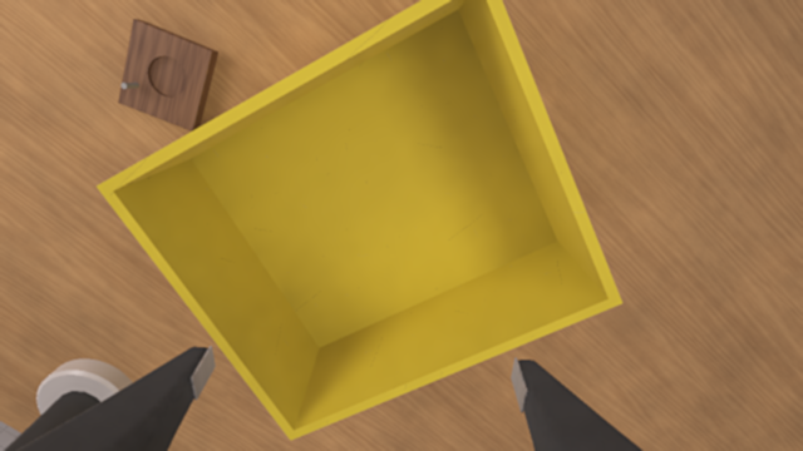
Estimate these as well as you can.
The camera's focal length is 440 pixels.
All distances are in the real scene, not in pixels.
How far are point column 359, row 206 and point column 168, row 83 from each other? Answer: 17 cm
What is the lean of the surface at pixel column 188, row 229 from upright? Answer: 0 deg
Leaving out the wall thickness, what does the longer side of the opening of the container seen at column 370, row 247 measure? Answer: 24 cm
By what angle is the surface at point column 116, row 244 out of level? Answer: 0 deg
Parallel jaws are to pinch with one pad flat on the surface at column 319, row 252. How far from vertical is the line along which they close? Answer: 0 deg
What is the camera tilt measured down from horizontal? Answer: 70 deg
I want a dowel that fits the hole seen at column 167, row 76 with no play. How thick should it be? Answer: 3 cm
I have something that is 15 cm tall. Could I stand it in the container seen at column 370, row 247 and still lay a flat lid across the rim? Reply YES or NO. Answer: NO
